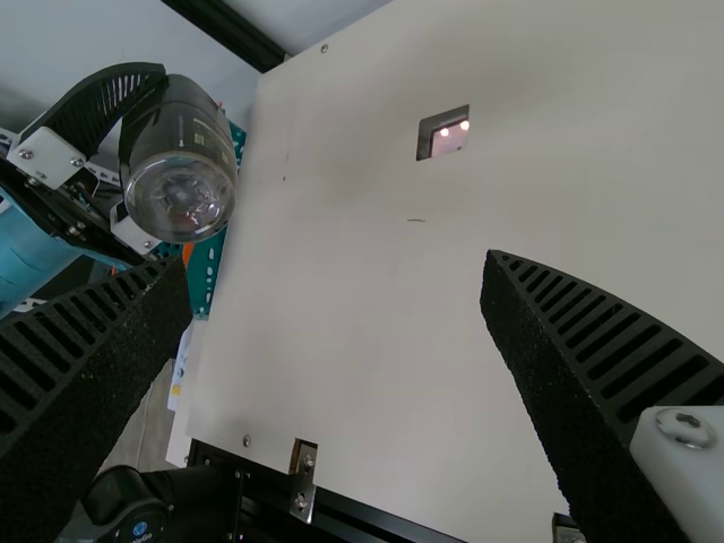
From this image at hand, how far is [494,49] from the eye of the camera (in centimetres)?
45.4

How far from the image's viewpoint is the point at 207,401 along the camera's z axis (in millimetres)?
640

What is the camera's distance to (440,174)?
1.510 feet

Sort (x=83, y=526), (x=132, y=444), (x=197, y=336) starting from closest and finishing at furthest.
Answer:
1. (x=83, y=526)
2. (x=197, y=336)
3. (x=132, y=444)

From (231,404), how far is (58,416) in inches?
22.33

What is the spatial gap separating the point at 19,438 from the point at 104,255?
1.072 feet

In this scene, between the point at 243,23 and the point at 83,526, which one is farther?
the point at 243,23

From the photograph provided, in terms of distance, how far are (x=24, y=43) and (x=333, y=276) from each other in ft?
2.774

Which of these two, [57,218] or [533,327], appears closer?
[533,327]

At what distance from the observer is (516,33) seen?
44.1cm

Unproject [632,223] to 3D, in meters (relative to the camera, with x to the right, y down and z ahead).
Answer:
(0.202, -0.035, 0.329)

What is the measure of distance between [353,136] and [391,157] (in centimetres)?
8.3

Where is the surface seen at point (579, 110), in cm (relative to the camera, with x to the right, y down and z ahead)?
(18.6, -13.8, 37.7)

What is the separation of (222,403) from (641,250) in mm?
532

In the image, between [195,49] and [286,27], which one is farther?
[195,49]

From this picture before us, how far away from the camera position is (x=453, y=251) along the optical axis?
0.428 metres

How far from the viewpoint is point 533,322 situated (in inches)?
3.58

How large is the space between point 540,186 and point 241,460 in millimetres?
473

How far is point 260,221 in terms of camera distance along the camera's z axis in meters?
0.663

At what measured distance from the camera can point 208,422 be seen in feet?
2.045

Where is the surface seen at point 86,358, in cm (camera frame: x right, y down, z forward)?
(-4.8, 1.5, 7.7)

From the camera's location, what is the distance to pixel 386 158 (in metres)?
0.520

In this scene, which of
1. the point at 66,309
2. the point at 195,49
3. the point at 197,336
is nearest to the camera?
the point at 66,309
